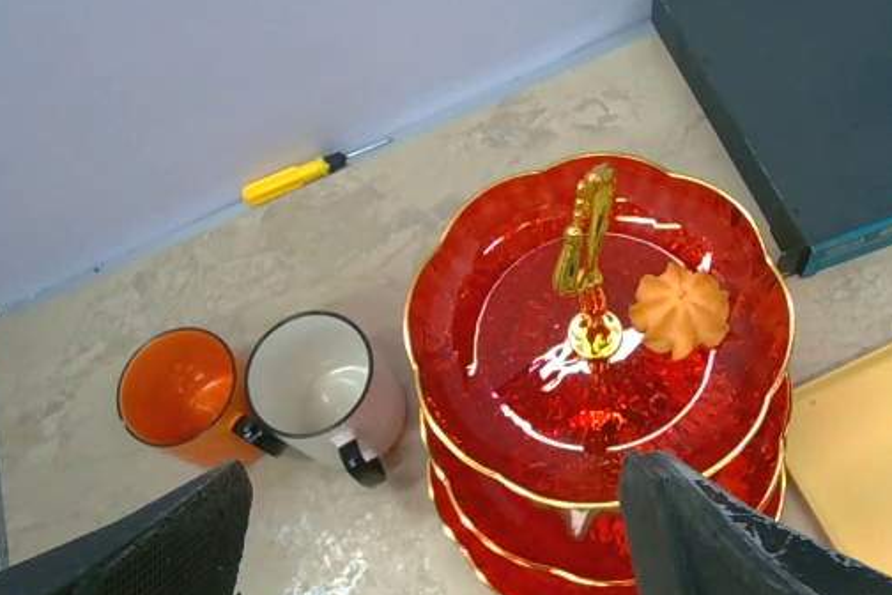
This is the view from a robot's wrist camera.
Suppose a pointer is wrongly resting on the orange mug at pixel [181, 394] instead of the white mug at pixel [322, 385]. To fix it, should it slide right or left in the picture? right
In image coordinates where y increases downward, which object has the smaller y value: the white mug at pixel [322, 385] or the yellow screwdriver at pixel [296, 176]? the yellow screwdriver
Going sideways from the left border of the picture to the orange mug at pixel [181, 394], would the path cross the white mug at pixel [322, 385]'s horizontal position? no
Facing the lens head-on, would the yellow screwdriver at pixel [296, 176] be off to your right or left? right
